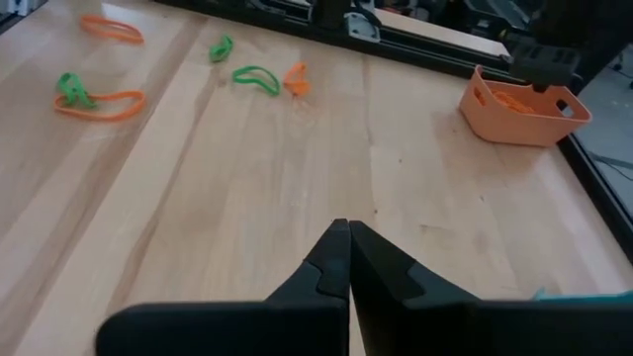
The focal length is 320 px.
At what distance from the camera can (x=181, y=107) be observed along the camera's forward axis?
34.0cm

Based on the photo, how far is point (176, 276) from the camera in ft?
0.767

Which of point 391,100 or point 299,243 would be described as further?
point 391,100

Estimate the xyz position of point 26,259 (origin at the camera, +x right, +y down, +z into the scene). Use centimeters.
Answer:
(-20.0, 5.5, 21.7)

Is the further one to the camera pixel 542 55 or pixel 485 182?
pixel 485 182

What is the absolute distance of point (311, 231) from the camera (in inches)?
11.15

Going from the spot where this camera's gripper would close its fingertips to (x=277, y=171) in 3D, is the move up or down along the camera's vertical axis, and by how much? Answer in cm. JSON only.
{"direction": "up", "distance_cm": 2.6}

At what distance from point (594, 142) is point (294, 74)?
2.780 m

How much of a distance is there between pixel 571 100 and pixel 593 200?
0.142m

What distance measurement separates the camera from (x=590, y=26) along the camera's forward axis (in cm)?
32.8

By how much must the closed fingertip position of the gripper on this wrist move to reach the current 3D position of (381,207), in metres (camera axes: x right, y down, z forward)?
(0.051, 0.009, 0.211)

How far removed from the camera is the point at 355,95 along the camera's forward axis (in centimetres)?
42.9

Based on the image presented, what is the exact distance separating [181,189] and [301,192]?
0.351 ft

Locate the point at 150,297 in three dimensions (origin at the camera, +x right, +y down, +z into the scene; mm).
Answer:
(-117, 82, 221)

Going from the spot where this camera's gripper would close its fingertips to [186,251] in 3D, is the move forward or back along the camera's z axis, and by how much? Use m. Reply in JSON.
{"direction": "forward", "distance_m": 0.138}

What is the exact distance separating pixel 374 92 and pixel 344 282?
41.0cm

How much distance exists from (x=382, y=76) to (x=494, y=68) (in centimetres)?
21.5

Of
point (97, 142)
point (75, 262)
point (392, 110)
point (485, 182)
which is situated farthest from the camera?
point (392, 110)

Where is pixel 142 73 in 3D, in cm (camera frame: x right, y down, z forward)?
(-19.9, -11.9, 35.9)

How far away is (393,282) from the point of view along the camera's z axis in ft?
0.216

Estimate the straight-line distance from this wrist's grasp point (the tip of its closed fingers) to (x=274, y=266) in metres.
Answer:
0.162

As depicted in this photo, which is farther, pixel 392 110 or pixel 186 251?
pixel 392 110

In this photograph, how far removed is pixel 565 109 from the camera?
46.3 cm

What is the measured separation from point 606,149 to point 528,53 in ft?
8.807

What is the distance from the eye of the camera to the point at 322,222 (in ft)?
0.961

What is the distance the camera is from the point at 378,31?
0.508 metres

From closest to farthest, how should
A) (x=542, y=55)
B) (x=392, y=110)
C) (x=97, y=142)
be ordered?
1. (x=97, y=142)
2. (x=542, y=55)
3. (x=392, y=110)
